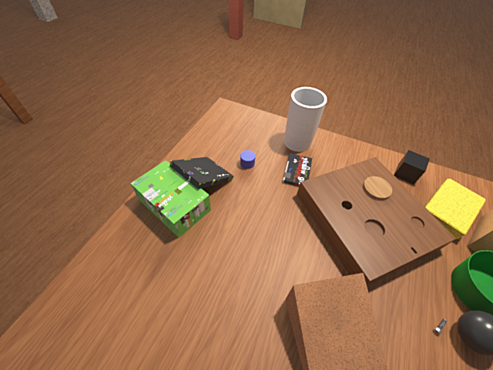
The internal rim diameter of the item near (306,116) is 64 millimeters.
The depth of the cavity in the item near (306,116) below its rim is 121 millimeters.
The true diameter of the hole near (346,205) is 20 millimeters.
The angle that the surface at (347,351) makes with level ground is 22 deg.
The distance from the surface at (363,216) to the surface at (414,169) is 188 millimeters.
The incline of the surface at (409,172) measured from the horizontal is 90 deg.
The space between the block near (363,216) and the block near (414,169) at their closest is 45 millimeters.
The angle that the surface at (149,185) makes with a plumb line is 90 deg.
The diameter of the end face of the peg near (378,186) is 52 millimeters.
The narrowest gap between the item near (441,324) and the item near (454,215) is 159 millimeters.
